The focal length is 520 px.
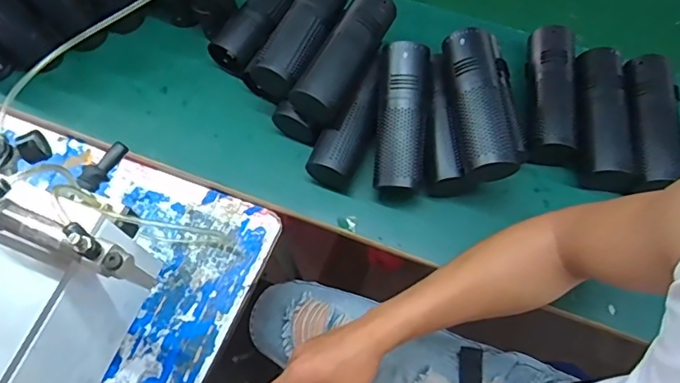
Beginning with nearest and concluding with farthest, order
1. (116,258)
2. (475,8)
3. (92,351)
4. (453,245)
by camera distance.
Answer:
(116,258) < (92,351) < (453,245) < (475,8)

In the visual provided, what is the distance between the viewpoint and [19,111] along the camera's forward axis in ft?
2.19

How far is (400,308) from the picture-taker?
1.673 feet

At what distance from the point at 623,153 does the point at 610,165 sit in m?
0.02

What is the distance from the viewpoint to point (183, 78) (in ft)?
2.24

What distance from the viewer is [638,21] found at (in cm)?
74.2

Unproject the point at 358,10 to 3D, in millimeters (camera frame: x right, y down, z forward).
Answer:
(21, -202, 578)

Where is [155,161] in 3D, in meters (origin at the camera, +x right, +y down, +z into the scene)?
(-0.228, -0.037, 0.641)

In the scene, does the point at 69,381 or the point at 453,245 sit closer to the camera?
the point at 69,381

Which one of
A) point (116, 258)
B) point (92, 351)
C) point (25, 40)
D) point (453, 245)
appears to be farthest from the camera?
point (25, 40)

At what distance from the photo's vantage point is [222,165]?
0.63m

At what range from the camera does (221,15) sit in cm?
65.0

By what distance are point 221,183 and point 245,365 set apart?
425mm

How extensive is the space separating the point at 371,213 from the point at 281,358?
0.24 m

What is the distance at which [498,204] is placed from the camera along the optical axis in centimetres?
59.2

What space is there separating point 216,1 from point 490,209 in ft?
1.35

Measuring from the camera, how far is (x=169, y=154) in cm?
63.8

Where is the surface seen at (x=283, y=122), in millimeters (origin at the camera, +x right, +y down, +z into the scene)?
(-68, -82, 615)

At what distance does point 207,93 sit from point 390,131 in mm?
256

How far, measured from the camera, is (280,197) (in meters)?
0.61

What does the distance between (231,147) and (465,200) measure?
0.29 meters

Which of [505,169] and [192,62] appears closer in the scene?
[505,169]

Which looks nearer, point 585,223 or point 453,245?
point 585,223
